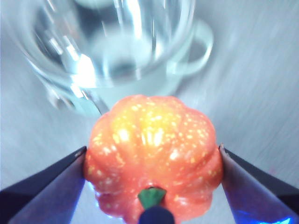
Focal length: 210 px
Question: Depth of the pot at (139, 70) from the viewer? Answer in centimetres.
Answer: 25.0 cm.

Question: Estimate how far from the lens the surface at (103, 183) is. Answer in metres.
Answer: 0.105 m.

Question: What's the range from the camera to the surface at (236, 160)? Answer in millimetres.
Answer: 115 mm.

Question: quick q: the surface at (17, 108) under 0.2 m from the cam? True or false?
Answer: False.

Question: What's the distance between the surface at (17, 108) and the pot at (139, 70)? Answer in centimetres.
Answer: 27.8 cm.

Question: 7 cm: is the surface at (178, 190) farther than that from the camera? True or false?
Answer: True.

